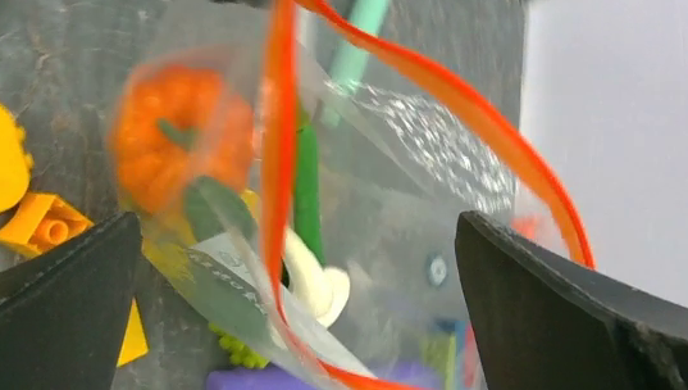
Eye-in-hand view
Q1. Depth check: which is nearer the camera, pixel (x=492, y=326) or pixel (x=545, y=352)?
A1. Pixel (x=545, y=352).

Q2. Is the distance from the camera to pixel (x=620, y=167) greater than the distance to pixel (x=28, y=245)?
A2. Yes.

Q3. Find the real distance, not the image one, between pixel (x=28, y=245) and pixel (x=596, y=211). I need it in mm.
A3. About 643 mm.

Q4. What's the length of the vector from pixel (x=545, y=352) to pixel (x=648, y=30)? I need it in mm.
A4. About 787 mm.

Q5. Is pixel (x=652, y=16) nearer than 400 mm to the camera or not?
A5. No.

